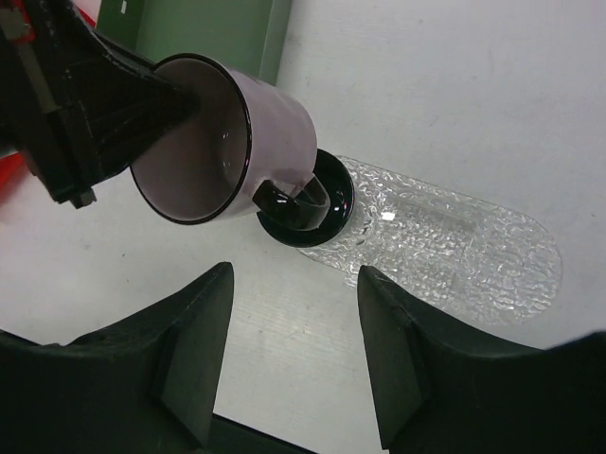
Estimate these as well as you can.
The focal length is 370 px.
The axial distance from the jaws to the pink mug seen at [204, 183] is 9 cm.
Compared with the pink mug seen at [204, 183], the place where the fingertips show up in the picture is lower.
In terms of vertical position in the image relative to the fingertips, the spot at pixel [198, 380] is further down.
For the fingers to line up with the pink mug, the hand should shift 6 cm to the left.
